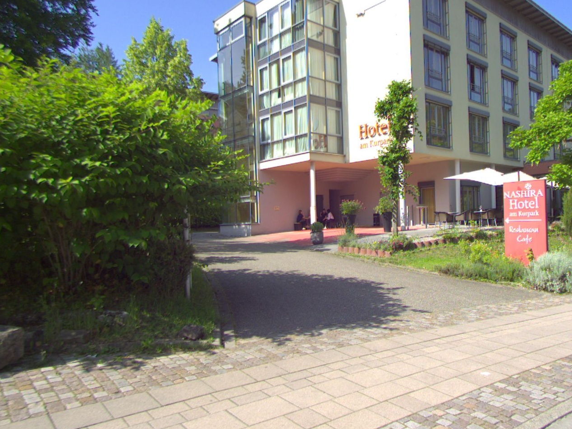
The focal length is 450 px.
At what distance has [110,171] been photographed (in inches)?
196

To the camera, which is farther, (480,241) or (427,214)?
(427,214)

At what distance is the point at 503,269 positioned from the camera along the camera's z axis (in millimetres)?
10456

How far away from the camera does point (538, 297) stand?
8.68m

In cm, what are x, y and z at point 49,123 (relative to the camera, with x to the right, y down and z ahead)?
(-275, -103, 548)

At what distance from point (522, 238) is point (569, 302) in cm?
377

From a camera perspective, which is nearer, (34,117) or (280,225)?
(34,117)

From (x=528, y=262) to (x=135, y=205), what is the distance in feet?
33.2

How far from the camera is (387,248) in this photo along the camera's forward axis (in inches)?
535

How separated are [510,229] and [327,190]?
18.9 metres

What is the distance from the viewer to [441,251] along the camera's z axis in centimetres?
1361

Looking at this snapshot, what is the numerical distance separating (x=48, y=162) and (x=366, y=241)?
13.3 m

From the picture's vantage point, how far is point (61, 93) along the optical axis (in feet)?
17.4

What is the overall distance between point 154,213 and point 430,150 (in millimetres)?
18688

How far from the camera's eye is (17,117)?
197 inches

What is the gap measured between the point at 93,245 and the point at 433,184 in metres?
22.5

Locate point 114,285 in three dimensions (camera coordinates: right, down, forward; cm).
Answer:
(-230, 93, 623)

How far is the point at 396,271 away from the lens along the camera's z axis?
11499 millimetres

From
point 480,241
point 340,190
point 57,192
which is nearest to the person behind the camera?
point 57,192

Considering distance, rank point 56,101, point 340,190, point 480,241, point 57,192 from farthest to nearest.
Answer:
point 340,190 > point 480,241 > point 56,101 > point 57,192

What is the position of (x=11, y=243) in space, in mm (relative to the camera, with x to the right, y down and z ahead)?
(-3646, 376, 6285)

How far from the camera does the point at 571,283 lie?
9.45m

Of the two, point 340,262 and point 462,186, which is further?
point 462,186
